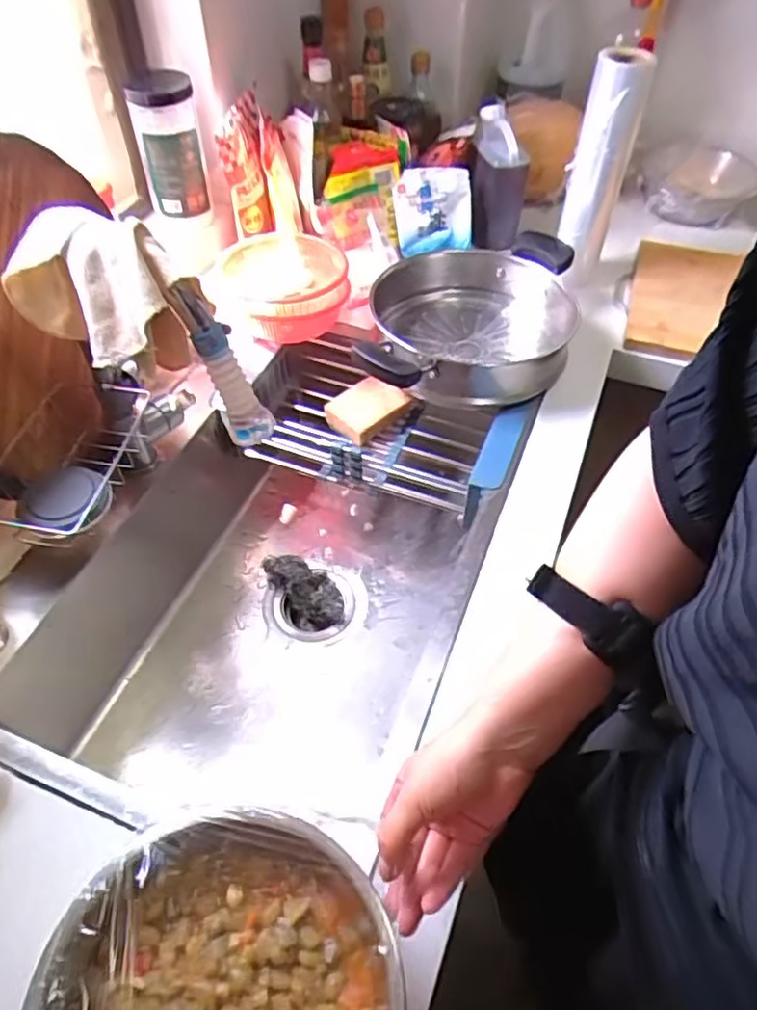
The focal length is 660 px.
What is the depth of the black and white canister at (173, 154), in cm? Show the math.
Opposite edges: (155, 68), (181, 221)
Actual span ≈ 21.1 cm
Span in the image = √((181 - 155)² + (221 - 68)²) = 155 px
Distance from the camera = focal length · actual span / span in the image = 660 · 21.1 / 155 = 89.8 cm
